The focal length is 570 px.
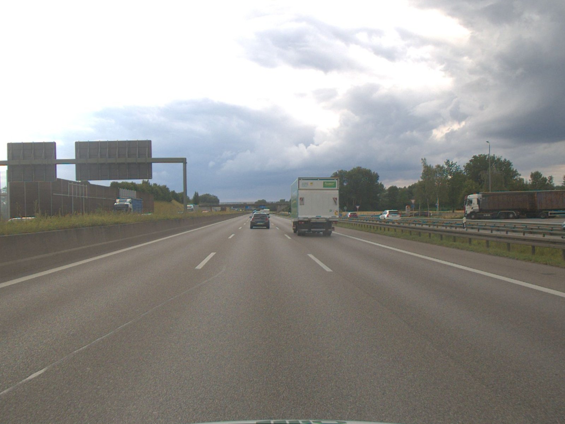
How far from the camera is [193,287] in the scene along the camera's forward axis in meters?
11.4

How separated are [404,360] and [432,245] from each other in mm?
20909

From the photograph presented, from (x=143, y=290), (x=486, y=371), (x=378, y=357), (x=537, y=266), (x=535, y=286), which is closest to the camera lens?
(x=486, y=371)

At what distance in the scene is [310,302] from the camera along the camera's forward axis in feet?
31.7

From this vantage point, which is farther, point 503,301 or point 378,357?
point 503,301

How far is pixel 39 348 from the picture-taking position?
6259 mm

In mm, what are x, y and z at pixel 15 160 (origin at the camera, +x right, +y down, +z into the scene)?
(-30356, -5556, 64171)

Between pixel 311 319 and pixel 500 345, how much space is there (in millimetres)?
2563

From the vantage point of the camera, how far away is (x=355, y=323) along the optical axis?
786 cm

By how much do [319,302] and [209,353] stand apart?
12.7 feet

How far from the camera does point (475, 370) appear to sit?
5.62 m

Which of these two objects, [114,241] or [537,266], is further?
[114,241]

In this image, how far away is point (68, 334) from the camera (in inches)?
275

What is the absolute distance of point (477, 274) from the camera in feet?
46.3

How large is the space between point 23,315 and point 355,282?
6773 millimetres

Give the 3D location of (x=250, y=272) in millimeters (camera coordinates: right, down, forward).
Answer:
(-789, 1438, 14096)

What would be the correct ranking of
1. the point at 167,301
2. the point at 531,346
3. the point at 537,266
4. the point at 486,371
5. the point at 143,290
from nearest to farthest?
the point at 486,371 < the point at 531,346 < the point at 167,301 < the point at 143,290 < the point at 537,266

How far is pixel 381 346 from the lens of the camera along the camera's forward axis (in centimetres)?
654

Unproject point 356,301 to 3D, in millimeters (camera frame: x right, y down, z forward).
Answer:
(1248, 1450, 9709)

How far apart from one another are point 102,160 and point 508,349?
207ft

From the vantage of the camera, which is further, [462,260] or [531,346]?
[462,260]

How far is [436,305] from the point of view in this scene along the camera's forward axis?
9.42 meters

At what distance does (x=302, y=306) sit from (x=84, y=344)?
3708 millimetres
